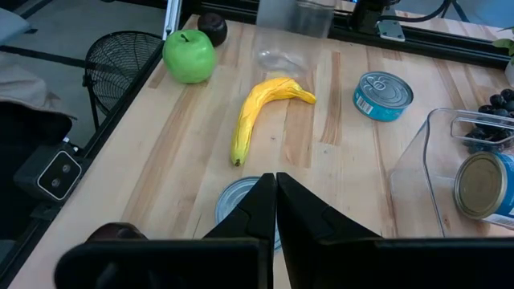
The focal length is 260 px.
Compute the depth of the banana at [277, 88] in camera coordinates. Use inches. It's roughly 15.6 inches from the lens.
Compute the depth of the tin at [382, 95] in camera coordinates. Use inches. It's roughly 15.8 inches from the lens.
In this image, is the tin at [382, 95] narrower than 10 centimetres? yes
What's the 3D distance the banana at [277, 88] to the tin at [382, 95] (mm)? Straight line: 164 millimetres.
